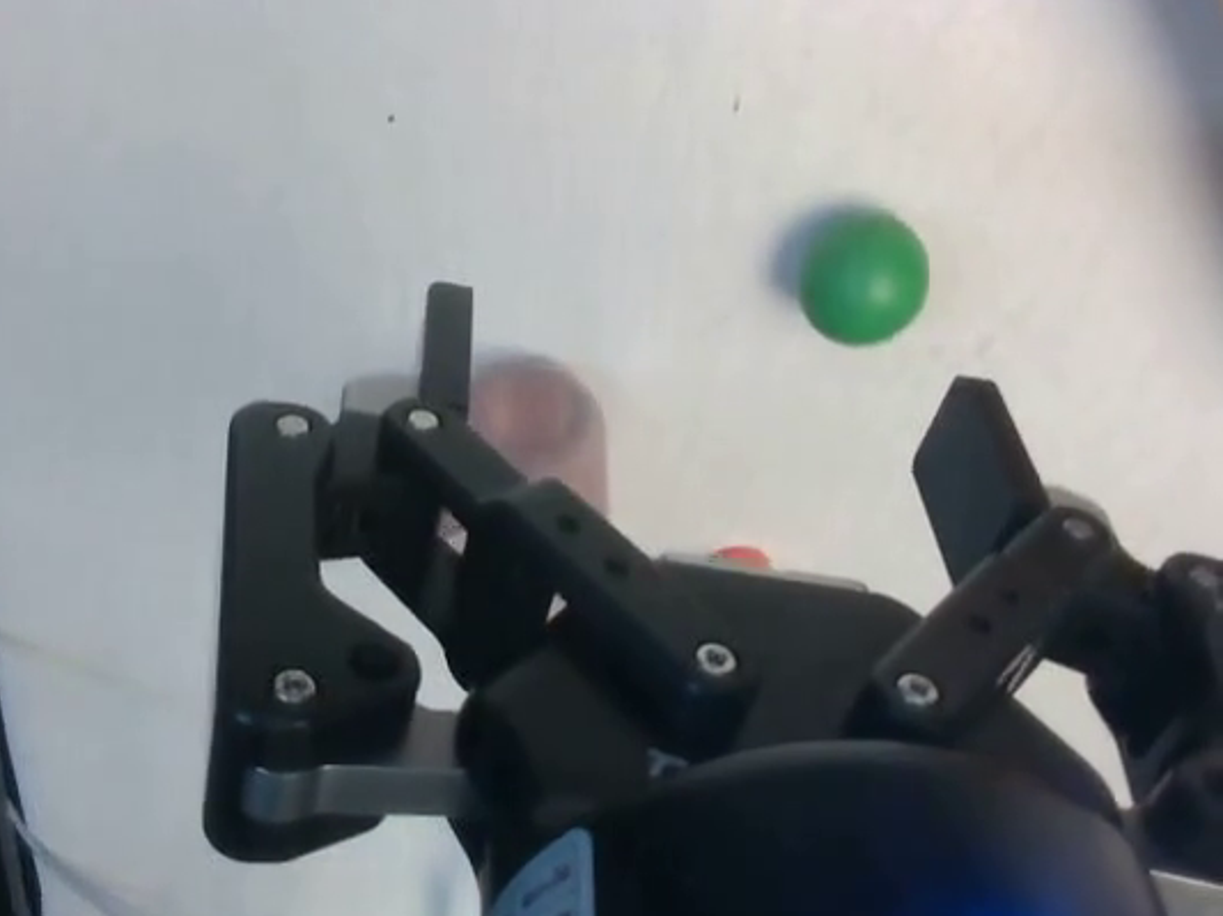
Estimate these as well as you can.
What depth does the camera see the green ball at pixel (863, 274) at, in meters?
About 0.458 meters.
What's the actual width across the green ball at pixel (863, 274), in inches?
1.6 inches wide.
